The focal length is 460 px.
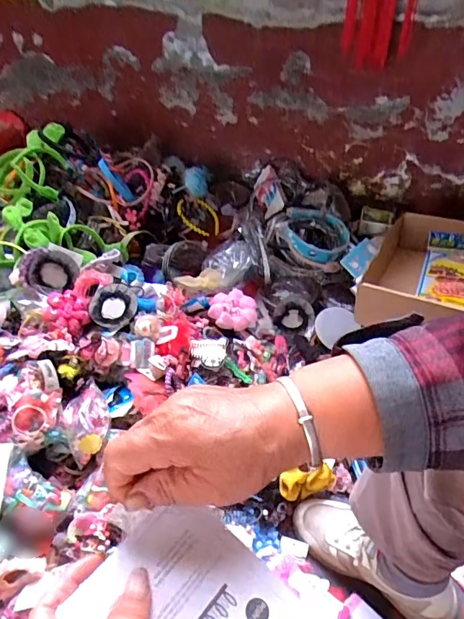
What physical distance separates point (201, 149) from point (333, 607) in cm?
122.4

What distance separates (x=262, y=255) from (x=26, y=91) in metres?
1.040

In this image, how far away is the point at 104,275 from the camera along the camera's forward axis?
974 mm

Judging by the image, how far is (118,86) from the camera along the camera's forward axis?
140.0 cm

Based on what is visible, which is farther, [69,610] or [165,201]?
[165,201]

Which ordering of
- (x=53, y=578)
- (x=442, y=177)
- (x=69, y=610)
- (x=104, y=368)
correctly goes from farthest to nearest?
(x=442, y=177), (x=104, y=368), (x=53, y=578), (x=69, y=610)

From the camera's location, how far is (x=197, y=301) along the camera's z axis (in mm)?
986

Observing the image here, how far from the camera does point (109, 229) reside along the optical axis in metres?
1.145

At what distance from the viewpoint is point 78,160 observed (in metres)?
1.114

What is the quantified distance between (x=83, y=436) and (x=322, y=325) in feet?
1.609

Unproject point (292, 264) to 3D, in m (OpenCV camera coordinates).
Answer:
(0.141, -0.104, 1.066)

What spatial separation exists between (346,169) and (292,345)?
1.938ft

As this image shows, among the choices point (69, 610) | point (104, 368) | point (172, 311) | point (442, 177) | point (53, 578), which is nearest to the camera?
point (69, 610)

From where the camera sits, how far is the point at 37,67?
1.454 meters

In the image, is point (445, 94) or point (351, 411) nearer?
point (351, 411)

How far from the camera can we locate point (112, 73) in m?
1.381

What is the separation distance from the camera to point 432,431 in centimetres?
28.0

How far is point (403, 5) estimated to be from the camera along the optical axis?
1063mm

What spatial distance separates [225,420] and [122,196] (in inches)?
39.66

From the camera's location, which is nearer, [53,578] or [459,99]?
[53,578]

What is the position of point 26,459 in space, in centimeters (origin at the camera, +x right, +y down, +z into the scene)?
(-32.9, 23.9, 73.8)

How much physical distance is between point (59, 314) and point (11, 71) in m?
1.050

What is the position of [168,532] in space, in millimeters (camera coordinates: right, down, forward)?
(-38, 134, 277)
